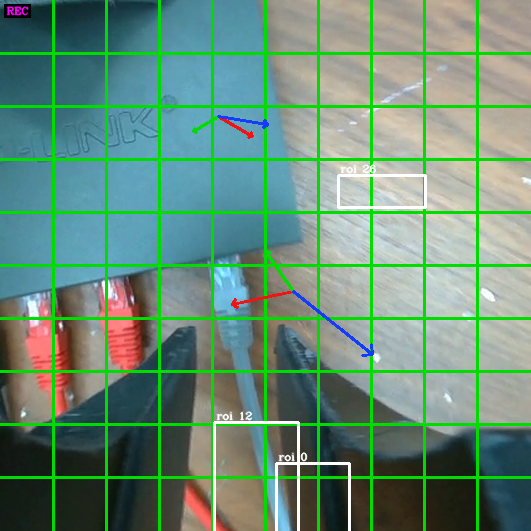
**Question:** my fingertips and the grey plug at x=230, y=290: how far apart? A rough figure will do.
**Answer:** Something like 3 cm.

